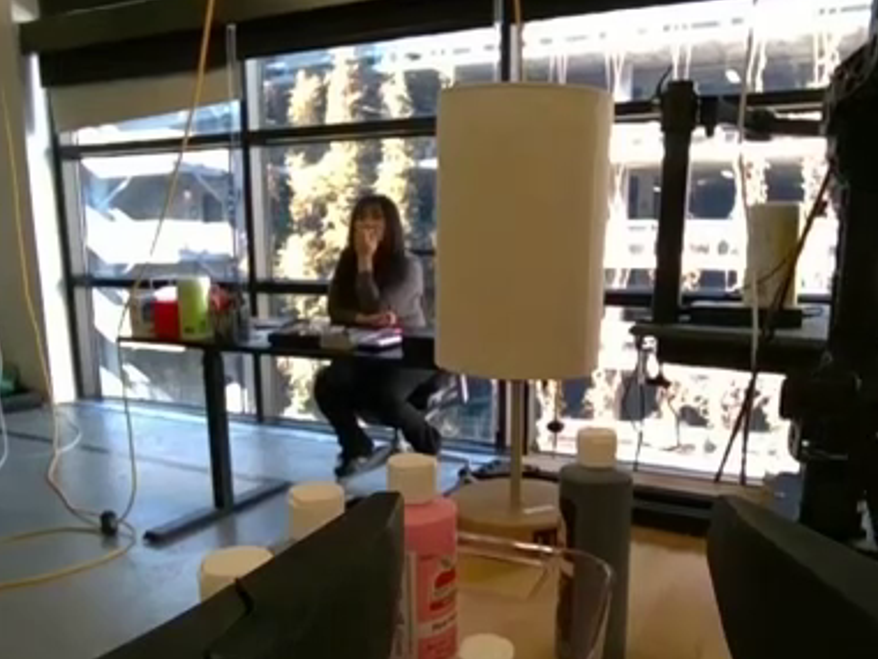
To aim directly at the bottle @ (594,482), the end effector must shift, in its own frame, down.
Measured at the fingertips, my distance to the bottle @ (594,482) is 0.381 meters.
